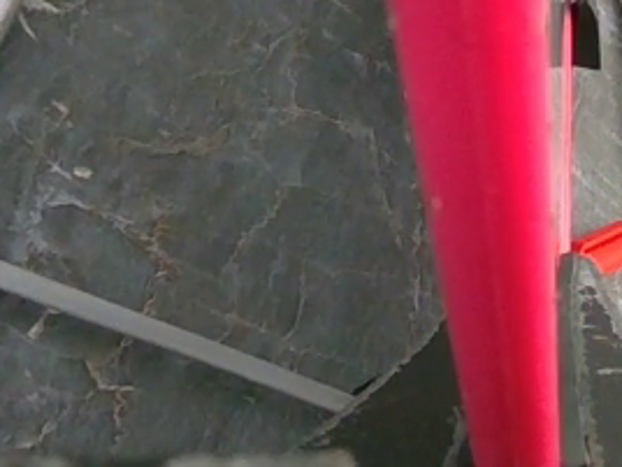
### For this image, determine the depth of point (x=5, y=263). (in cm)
20.4 centimetres

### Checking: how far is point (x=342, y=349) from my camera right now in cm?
23.8 centimetres

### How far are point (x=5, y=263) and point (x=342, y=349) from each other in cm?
7.4 centimetres

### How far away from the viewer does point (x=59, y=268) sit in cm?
21.0 centimetres

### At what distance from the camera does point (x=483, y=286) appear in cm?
6.1 centimetres

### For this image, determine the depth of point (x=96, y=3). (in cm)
24.7 centimetres

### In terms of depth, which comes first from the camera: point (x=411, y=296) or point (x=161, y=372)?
point (x=161, y=372)

